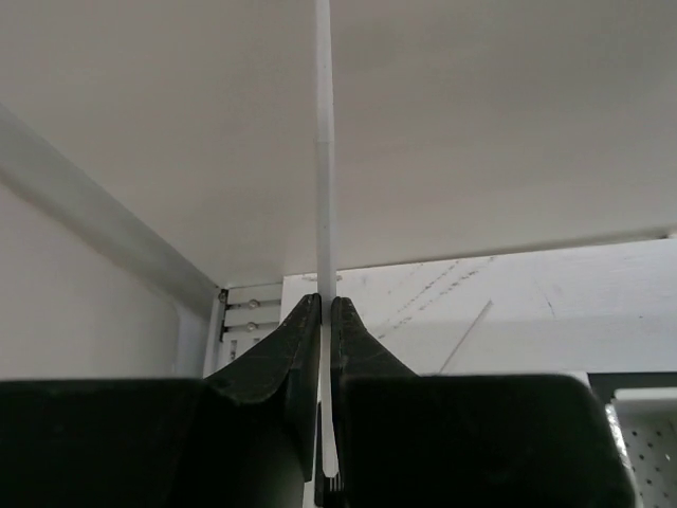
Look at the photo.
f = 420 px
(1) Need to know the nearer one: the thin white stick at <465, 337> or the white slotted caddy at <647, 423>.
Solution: The white slotted caddy.
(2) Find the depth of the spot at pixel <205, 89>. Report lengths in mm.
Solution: 259 millimetres.
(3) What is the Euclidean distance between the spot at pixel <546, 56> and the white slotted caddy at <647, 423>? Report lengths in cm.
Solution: 29.7 centimetres.
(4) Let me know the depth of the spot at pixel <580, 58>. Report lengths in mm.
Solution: 242 millimetres.
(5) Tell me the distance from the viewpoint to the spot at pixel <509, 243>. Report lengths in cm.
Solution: 44.8 centimetres.
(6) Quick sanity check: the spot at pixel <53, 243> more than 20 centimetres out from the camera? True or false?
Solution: True.
